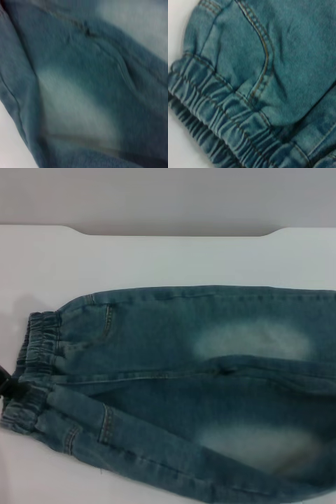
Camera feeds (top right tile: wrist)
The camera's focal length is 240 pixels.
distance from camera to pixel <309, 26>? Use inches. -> I'd say 10.9 in.
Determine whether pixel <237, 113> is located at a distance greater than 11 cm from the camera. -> Yes.
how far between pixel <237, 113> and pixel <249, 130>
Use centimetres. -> Just about 1.9 cm.
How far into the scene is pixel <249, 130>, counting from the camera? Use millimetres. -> Somewhere near 222 mm.
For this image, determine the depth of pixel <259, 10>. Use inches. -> Close to 10.4 in.
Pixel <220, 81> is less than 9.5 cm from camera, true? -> No.
